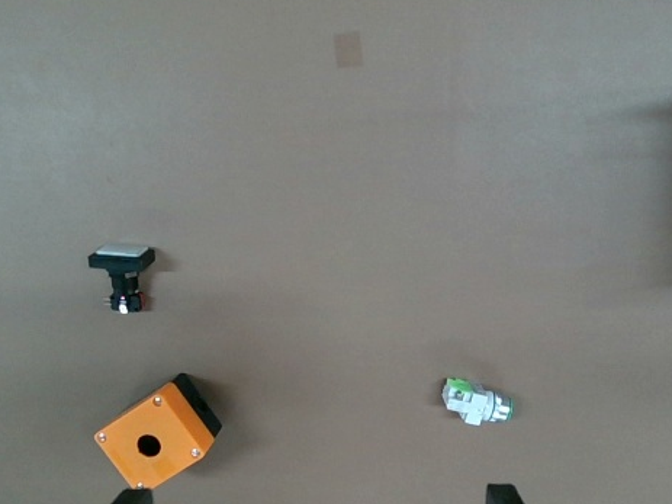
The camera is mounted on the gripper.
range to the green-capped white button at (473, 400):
51.8 cm
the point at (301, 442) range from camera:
57.0 cm
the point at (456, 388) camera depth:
53.1 cm
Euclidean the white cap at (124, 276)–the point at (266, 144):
18.2 cm
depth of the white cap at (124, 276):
53.3 cm
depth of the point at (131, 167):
54.7 cm
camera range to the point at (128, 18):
53.1 cm
